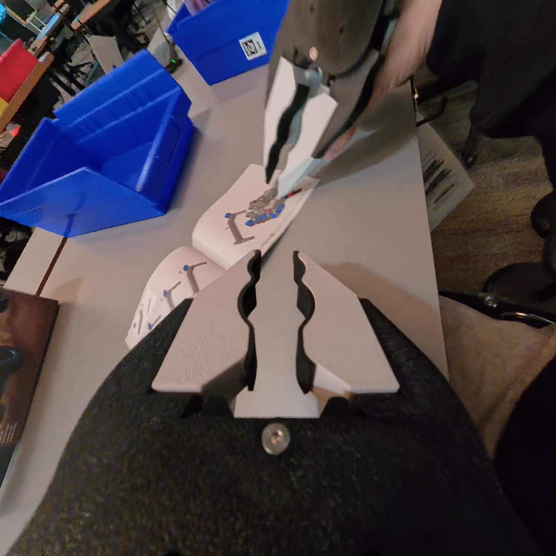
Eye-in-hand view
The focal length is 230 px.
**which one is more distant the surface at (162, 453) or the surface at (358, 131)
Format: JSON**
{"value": "surface at (358, 131)"}

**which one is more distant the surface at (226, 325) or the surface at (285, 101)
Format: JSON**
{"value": "surface at (285, 101)"}

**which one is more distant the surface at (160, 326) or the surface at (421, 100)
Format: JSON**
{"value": "surface at (421, 100)"}

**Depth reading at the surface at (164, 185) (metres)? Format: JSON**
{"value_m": 0.324}

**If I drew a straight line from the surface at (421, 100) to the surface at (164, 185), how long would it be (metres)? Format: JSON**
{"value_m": 1.226}

